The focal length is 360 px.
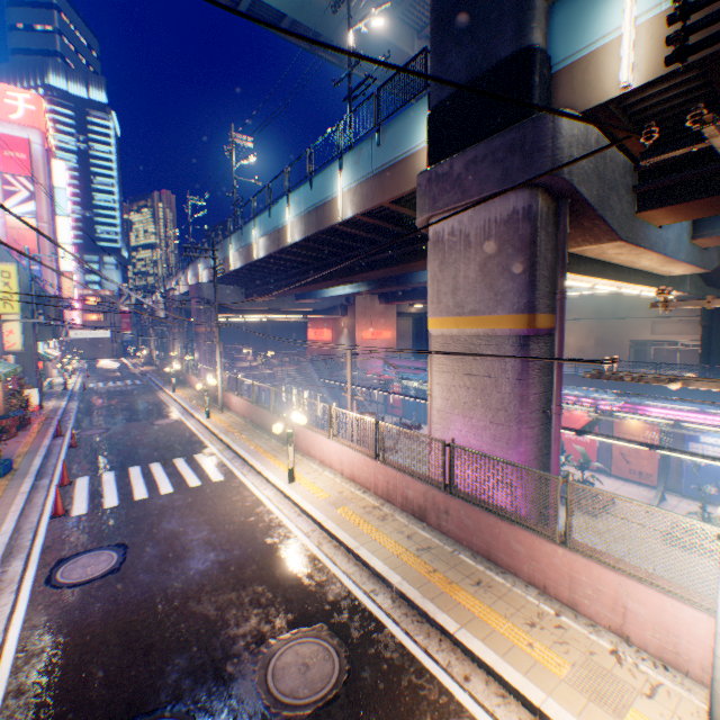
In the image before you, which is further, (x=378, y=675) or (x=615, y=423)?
(x=615, y=423)

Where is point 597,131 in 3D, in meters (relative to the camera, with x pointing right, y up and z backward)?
(5.81, 5.59, -8.80)

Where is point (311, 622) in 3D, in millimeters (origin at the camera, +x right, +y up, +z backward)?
(-841, -4512, -6184)

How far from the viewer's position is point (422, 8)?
73.6 ft

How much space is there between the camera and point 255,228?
22.9 metres

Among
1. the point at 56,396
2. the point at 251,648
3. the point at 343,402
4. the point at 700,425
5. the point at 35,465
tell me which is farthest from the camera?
the point at 343,402

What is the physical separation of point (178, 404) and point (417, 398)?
16.2 m

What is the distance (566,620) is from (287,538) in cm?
585

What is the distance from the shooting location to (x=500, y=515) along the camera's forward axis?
7078 millimetres

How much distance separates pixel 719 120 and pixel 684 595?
18.8 feet

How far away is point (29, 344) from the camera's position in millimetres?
27562

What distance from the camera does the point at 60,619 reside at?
6.32 meters

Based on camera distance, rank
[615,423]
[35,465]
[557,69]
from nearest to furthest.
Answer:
[557,69] < [35,465] < [615,423]

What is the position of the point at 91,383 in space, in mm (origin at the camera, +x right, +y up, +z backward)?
(-26552, -2282, -35625)

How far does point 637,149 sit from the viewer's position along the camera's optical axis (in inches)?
349

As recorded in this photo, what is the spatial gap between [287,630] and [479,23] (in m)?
13.5

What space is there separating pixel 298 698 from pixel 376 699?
1.06 metres

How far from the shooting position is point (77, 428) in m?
18.9

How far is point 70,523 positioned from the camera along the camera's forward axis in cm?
948

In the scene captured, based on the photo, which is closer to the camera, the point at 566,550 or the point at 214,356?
the point at 566,550

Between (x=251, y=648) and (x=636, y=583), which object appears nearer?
(x=636, y=583)

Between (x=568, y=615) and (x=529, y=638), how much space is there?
940 millimetres

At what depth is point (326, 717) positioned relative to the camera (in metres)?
4.67
